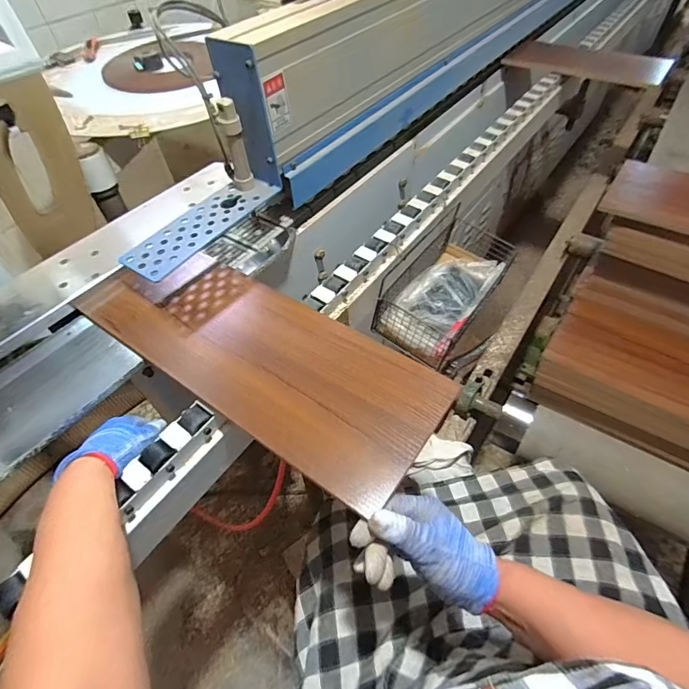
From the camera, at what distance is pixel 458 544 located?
355 mm

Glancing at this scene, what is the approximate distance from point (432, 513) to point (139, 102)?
1157 millimetres

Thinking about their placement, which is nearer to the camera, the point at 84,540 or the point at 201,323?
the point at 84,540

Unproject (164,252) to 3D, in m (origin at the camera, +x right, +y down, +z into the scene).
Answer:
(-0.230, -0.118, 0.532)

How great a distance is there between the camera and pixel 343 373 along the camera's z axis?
452 mm

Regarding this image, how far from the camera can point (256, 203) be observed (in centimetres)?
58.7

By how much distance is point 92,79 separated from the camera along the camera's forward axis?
1.124 m

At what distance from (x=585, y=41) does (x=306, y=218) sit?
3.852 feet

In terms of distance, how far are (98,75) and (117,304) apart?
980mm

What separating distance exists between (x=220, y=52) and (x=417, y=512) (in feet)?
1.840

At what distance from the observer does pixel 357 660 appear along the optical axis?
1.549 ft

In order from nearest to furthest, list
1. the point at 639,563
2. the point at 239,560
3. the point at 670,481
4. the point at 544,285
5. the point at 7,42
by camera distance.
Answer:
the point at 7,42 < the point at 639,563 < the point at 670,481 < the point at 544,285 < the point at 239,560

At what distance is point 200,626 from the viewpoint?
1108mm

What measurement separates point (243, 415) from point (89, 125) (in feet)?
3.051

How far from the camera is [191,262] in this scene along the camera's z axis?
0.586 m

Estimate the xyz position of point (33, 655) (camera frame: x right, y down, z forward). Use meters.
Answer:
(-0.200, 0.200, 0.274)

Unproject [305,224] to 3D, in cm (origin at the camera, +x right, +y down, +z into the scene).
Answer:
(-6.3, -19.7, 67.6)

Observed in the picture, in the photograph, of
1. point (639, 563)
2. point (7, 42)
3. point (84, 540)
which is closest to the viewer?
point (84, 540)

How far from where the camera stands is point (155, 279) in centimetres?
50.6

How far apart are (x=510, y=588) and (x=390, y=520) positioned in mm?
121

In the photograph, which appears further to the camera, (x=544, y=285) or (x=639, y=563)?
(x=544, y=285)

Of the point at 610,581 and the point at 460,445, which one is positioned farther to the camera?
the point at 460,445

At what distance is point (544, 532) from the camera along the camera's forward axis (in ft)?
1.816
